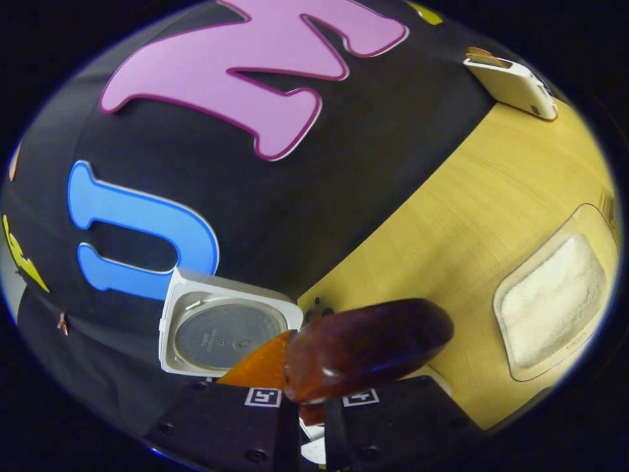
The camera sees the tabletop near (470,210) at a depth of 335 millimeters.
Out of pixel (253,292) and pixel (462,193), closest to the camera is pixel (253,292).
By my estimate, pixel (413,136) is 302 millimeters from the camera.
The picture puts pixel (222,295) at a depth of 244 millimeters.
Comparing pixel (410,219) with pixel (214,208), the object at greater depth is pixel (410,219).
